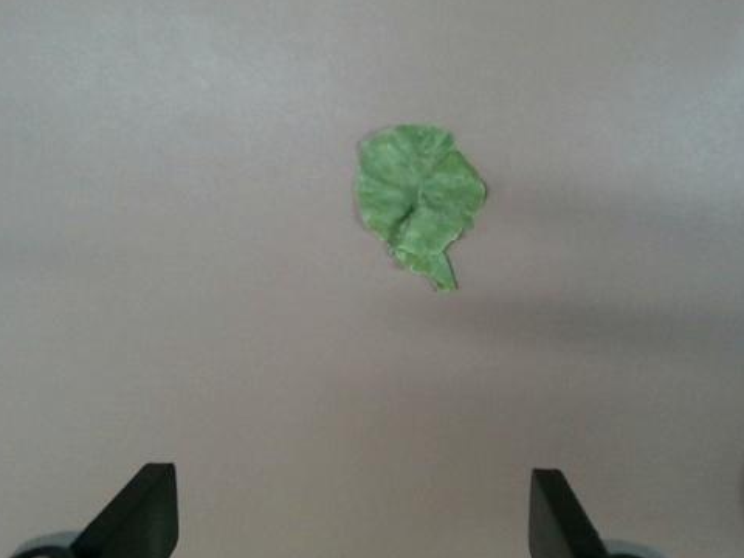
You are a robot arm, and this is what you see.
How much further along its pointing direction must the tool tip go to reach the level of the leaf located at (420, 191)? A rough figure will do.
around 14 inches

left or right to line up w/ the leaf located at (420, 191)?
right

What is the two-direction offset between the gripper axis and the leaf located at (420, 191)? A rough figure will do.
right 1 inch, up 4 inches

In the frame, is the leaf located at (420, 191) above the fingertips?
yes

